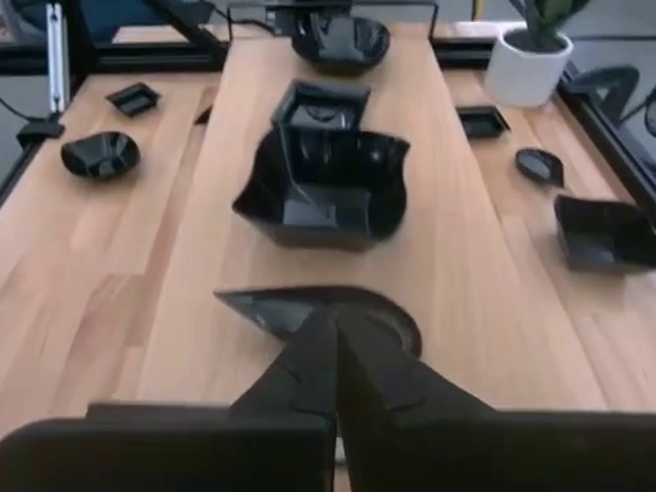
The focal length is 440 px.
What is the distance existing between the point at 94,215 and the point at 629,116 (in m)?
2.072

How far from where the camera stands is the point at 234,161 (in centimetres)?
30.4

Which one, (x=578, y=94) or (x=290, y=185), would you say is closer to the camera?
(x=290, y=185)

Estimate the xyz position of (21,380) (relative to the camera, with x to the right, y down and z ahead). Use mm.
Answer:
(-255, 112, 345)

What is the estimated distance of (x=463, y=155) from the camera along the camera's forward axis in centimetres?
32.3

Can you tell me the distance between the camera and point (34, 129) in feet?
1.864

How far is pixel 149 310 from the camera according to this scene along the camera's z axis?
0.396 m

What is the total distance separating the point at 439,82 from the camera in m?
0.389

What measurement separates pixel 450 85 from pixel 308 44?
37.0 centimetres

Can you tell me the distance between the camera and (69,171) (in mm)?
490

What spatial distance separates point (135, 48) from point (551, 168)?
2.130ft

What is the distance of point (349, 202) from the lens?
0.274 m

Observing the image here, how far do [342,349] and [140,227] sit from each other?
1.430 feet

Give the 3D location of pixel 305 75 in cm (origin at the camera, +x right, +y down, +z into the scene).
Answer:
(-2.0, -14.7, 38.3)

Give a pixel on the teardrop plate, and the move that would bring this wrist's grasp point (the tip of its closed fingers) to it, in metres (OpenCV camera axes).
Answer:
[283,308], offset (-0.023, 0.010, 0.098)

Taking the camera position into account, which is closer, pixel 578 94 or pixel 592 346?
pixel 592 346

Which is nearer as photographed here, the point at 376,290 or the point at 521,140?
the point at 376,290

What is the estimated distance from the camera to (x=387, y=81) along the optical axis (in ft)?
1.271
